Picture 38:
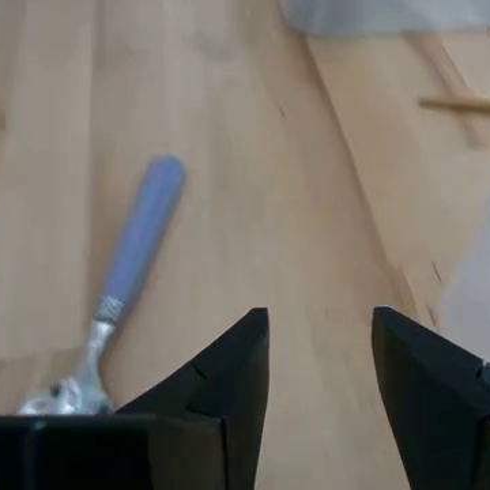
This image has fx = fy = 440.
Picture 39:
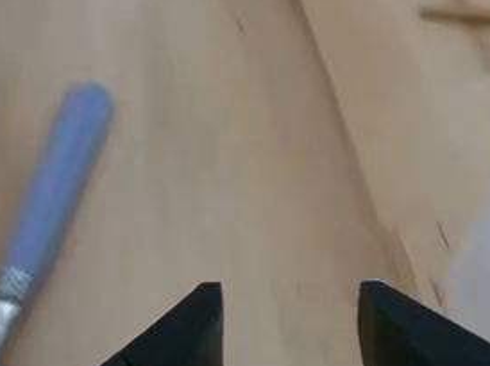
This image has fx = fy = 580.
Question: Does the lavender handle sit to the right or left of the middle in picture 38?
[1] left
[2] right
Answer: [1] left

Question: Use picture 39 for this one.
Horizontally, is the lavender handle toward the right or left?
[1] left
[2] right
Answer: [1] left

